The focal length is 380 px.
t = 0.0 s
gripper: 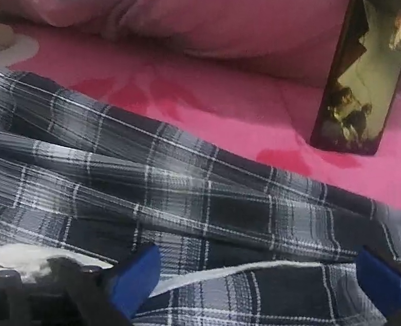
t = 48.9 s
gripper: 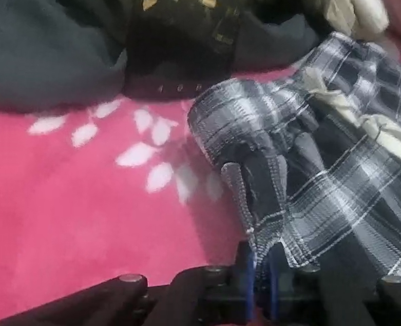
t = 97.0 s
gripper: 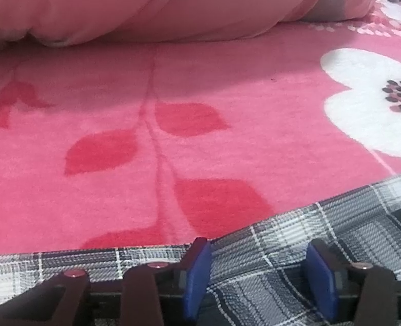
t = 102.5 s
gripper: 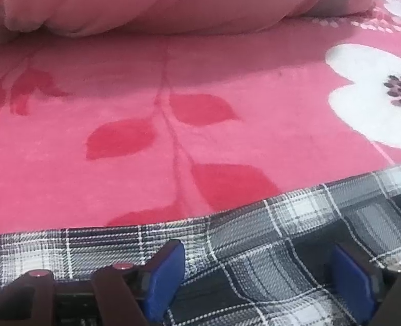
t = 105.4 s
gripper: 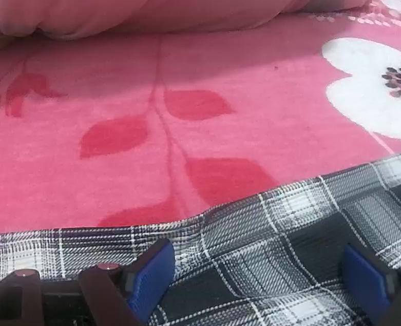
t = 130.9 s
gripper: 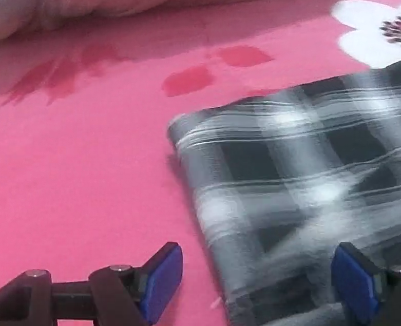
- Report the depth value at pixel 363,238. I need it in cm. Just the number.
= 16.2
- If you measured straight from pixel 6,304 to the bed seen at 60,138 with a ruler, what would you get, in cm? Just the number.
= 20.7
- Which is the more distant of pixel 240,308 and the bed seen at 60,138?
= bed seen at 60,138
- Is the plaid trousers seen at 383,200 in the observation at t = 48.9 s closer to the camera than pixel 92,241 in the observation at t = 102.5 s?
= No
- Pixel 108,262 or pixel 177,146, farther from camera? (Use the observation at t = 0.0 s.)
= pixel 177,146
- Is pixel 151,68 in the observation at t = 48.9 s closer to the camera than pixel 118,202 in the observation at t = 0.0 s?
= No
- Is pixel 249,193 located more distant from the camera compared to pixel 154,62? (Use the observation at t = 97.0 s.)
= No
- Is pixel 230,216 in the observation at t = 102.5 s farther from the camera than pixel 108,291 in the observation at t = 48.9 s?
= Yes
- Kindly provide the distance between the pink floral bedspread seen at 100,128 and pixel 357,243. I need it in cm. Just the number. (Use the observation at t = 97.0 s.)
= 17.2
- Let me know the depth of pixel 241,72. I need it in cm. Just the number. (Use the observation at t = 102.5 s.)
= 31.9
